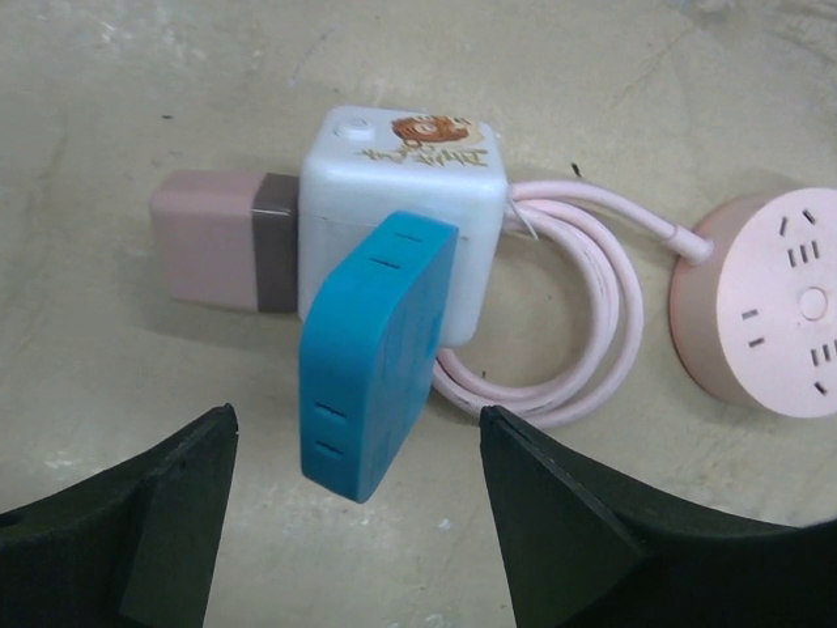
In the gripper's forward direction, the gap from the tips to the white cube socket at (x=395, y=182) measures 1.7 in.
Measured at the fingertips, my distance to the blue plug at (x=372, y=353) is 1.7 in.
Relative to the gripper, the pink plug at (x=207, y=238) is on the left.
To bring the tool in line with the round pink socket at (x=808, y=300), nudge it right.
